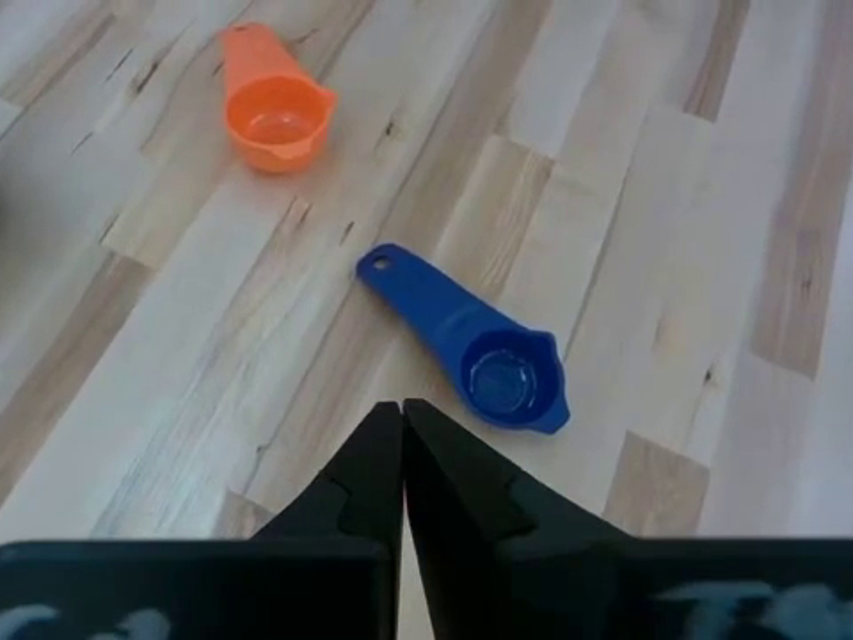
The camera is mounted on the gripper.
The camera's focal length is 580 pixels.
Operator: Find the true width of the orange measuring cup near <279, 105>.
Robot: Somewhere near 64 mm.
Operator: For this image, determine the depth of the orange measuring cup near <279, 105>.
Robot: About 345 mm from the camera.
